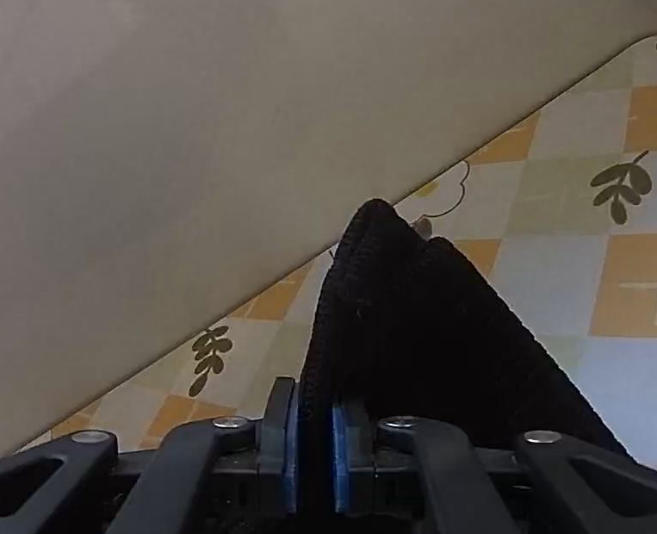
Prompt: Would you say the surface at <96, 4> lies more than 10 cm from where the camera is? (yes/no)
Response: yes

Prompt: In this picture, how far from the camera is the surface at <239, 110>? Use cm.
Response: 29.0

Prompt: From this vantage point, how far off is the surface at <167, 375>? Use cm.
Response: 34.6

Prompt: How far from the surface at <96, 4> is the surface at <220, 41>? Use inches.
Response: 2.3

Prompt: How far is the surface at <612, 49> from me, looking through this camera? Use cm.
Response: 33.1

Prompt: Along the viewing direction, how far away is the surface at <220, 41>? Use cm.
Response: 26.8

